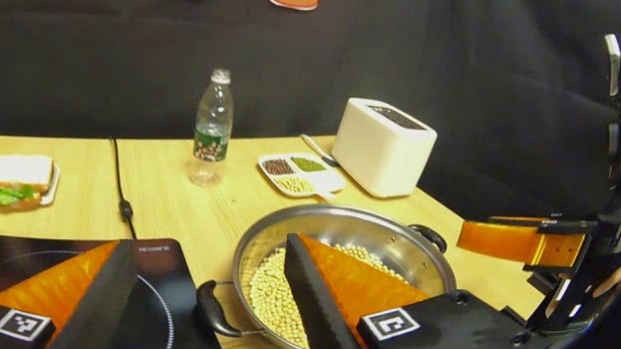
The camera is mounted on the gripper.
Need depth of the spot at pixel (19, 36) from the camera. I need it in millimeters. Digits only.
384
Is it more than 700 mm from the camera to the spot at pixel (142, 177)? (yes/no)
No
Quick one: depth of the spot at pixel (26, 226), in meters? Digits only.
0.325
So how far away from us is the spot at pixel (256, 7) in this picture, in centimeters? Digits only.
65.6
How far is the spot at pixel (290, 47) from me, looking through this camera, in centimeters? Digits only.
77.8
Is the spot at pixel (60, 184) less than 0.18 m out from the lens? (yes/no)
No
